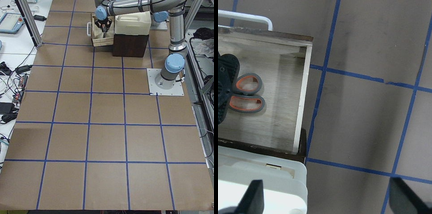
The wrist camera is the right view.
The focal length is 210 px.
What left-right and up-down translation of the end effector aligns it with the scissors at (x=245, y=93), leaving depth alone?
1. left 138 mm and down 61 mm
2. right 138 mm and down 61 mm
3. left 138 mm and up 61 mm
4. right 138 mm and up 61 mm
3
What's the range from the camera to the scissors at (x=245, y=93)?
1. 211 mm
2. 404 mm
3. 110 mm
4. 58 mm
2
